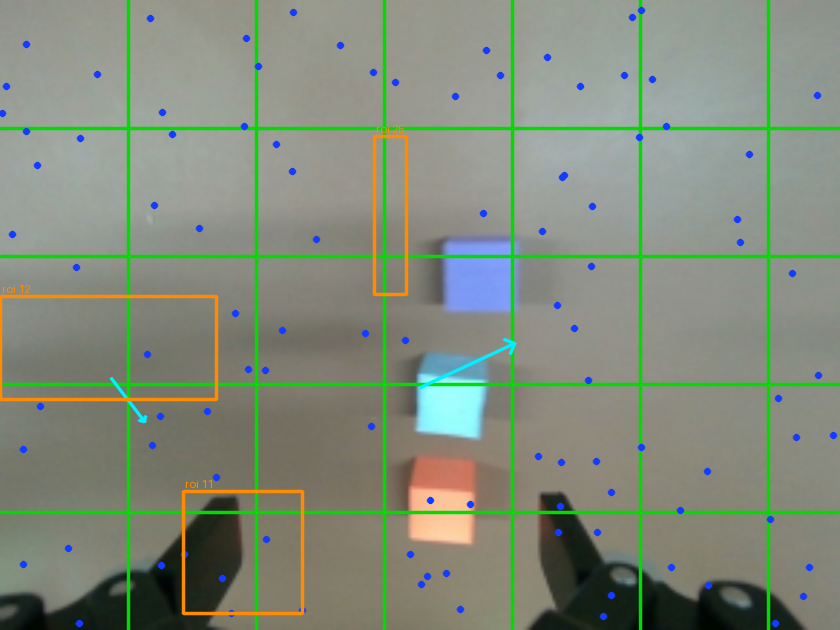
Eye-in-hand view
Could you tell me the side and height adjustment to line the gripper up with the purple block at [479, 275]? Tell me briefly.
It needs 6.1cm right and 6.4cm up.

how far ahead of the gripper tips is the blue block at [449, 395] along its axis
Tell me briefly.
It's 30.2cm.

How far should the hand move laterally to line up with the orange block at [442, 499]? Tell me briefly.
Just about 3.3cm right.

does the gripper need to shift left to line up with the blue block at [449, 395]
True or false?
false

